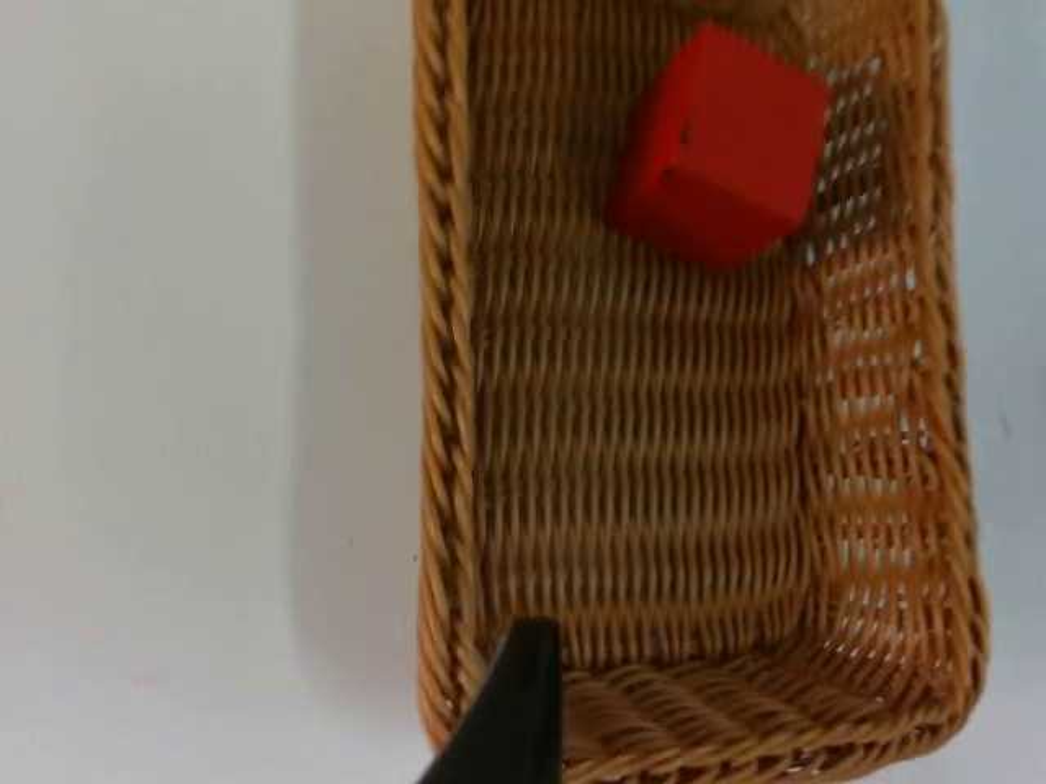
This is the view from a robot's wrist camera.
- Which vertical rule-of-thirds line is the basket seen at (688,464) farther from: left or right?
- left
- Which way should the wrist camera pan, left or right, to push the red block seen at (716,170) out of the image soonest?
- left
